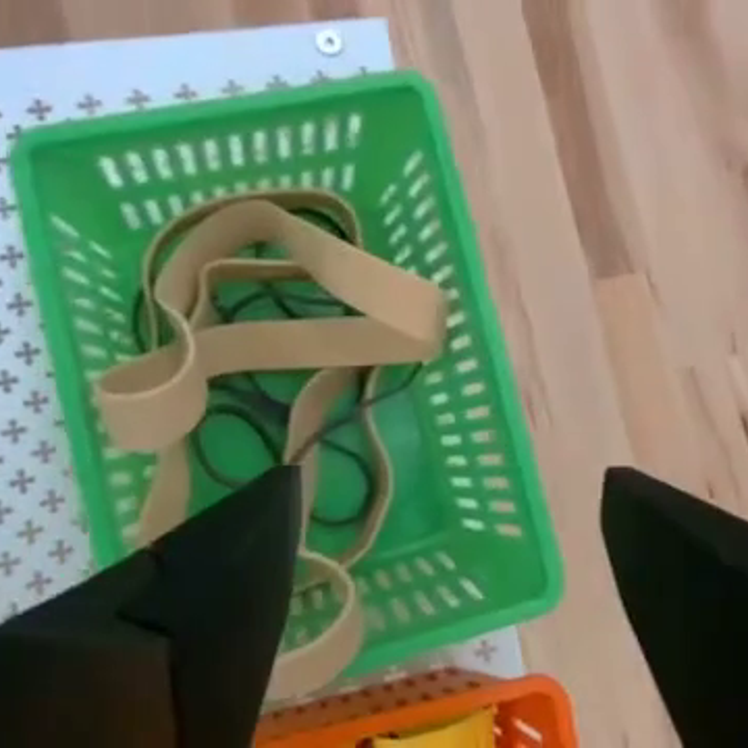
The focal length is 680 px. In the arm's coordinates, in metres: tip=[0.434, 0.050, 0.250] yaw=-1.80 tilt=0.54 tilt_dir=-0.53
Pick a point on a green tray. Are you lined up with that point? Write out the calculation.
Green tray: pixel (435, 543)
Where the gripper would land: (357, 485)
Error right in the image ≈ 0.026 m
Error up in the image ≈ -0.019 m
Image right, in the arm's axes = (cos(yaw), sin(yaw)) = (cos(-1.80), sin(-1.80)) = (-0.227, -0.974)
Image up, in the arm's axes = (-sin(yaw), cos(yaw)) = (0.974, -0.227)
Move = error right × image right + error up × image up = 0.026 × (-0.227, -0.974) + (-0.019) × (0.974, -0.227) = (-0.024, -0.021) m
Goal = tip + move = (0.434, 0.050) + (-0.024, -0.021) = (0.410, 0.029) m
Length of the move = √((-0.024)² + (-0.021)²) = 0.032 m
Lined up (within 0.02 m)? 0.032 ≥ 0.02, so no
